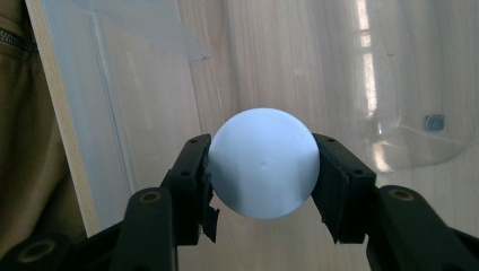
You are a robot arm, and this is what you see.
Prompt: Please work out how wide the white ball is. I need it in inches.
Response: 1.5 inches

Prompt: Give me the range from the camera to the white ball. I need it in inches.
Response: 3.3 inches

